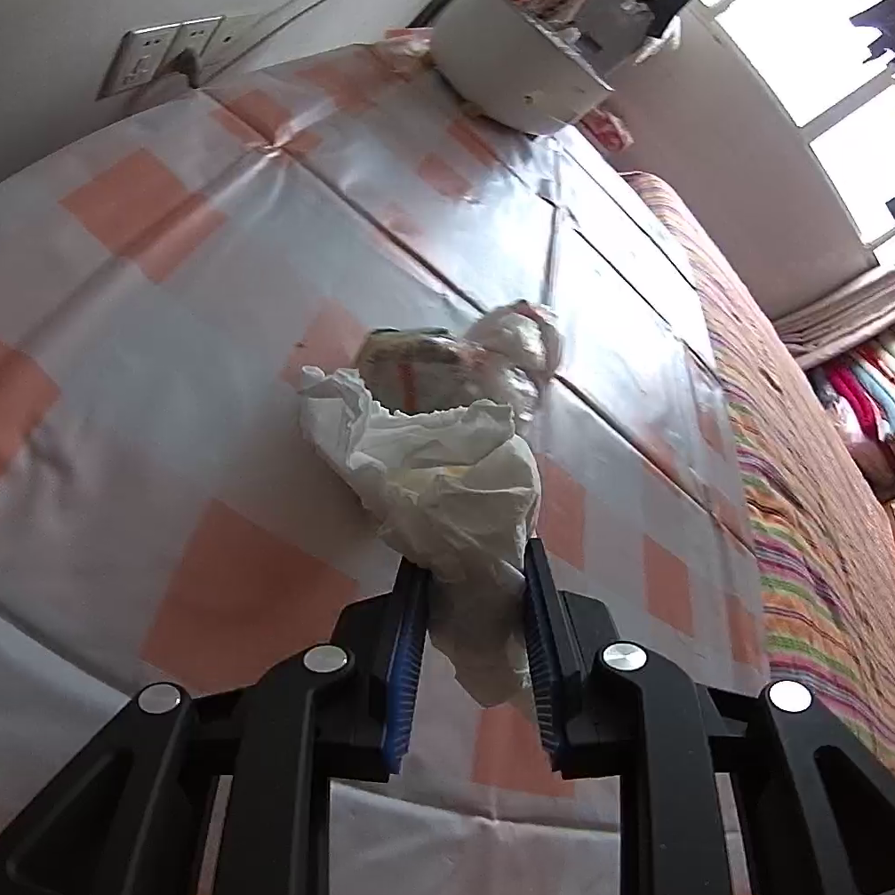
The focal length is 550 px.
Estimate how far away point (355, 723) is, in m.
0.07
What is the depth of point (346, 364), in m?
0.22
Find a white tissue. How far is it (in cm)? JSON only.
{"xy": [451, 489], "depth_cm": 11.4}
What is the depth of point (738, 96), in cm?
202.5
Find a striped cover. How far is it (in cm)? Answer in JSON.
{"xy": [841, 629], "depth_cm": 53.7}
